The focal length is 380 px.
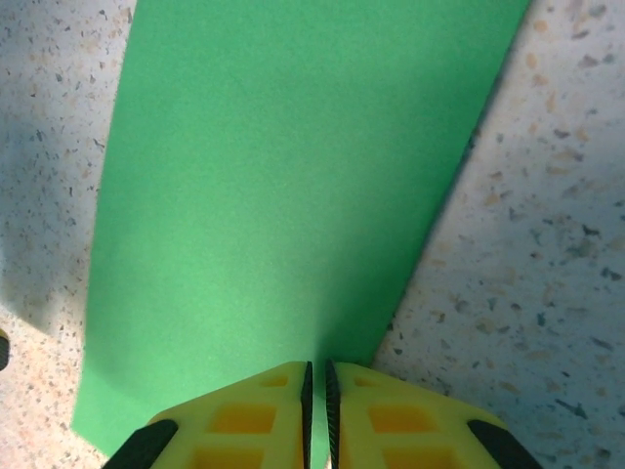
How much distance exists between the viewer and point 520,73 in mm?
70

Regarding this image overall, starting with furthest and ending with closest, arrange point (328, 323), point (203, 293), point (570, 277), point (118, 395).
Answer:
1. point (118, 395)
2. point (203, 293)
3. point (328, 323)
4. point (570, 277)

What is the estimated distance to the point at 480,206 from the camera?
7.6 cm

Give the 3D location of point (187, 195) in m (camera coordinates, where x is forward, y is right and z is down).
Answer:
(0.114, -0.038, -0.013)

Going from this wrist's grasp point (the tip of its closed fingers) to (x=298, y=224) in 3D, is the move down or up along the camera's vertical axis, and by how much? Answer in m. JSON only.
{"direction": "up", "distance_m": 0.038}

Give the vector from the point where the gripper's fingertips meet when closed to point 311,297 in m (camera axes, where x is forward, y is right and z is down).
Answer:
(0.003, -0.002, -0.020)

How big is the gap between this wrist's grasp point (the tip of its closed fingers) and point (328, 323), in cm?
1.4

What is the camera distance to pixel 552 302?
72mm

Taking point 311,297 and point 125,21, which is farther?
point 125,21

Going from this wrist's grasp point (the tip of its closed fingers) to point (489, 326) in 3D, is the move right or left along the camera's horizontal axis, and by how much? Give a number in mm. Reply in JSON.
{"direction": "right", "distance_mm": 34}

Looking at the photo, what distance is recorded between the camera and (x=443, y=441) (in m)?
0.057

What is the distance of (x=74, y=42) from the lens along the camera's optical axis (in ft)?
0.441

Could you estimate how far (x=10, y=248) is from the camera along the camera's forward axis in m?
0.177

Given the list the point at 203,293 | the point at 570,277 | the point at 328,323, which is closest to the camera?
the point at 570,277

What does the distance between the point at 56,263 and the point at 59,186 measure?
0.033 meters

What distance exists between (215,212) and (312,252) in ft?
0.111

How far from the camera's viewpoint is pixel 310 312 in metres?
0.096

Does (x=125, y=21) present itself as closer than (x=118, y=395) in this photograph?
Yes

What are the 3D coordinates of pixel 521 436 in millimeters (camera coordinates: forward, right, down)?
(77, 42, 40)

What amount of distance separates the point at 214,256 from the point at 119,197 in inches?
1.84

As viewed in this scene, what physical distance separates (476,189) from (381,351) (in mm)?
42

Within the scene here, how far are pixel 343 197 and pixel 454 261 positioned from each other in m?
0.028

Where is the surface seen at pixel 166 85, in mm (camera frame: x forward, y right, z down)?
(114, -44, -46)

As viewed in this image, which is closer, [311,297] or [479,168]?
[479,168]

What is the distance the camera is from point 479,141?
75mm

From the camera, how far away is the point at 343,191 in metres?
0.088

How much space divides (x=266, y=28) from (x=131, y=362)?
0.393ft
